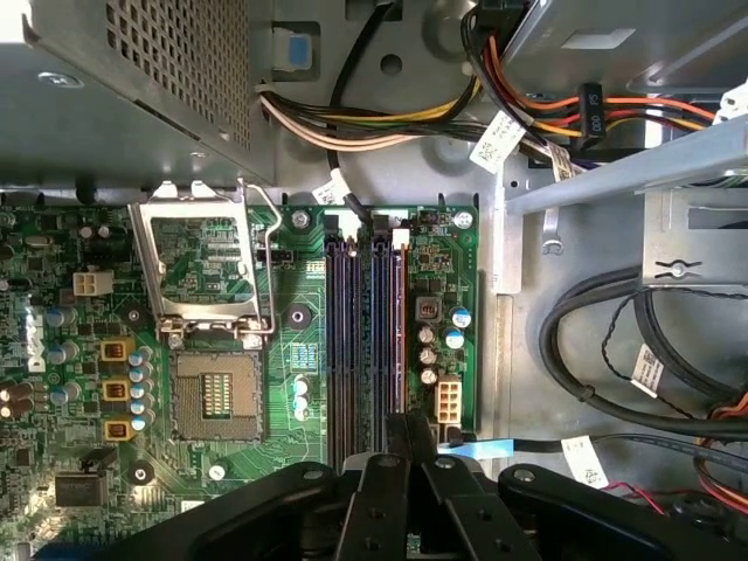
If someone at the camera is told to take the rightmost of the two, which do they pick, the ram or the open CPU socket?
The ram.

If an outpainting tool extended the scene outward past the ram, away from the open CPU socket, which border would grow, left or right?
Right.

